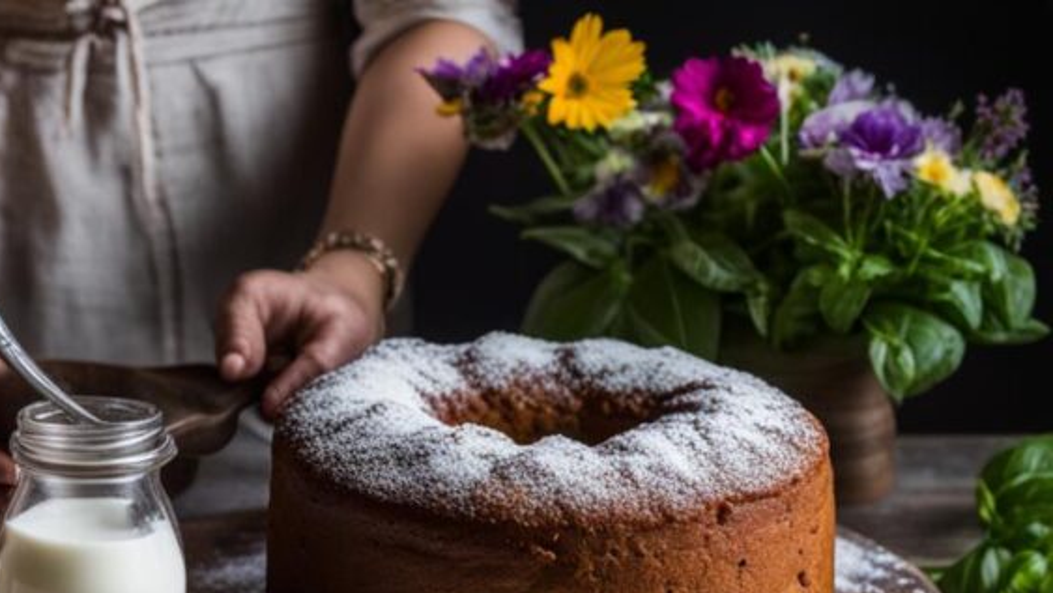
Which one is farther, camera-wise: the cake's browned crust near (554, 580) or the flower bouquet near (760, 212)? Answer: the flower bouquet
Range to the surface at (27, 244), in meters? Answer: 1.418 m
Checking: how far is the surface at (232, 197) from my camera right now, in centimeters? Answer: 142.6 cm
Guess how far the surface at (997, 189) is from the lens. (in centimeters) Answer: 126.6 cm
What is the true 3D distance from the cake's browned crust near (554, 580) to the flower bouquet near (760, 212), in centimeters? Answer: 32.8 cm
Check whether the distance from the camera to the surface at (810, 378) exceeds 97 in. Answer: no
